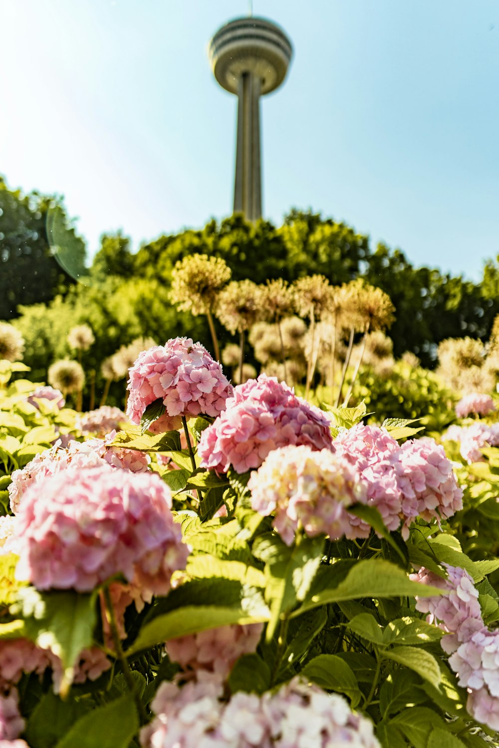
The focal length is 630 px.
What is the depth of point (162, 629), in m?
0.570
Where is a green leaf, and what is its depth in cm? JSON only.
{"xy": [368, 584], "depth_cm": 60.3}
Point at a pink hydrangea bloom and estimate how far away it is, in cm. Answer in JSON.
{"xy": [100, 531], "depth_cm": 55.8}
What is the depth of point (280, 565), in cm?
60.4
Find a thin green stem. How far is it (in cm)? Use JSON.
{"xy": [123, 655], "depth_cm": 57.8}
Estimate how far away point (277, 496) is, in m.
0.619
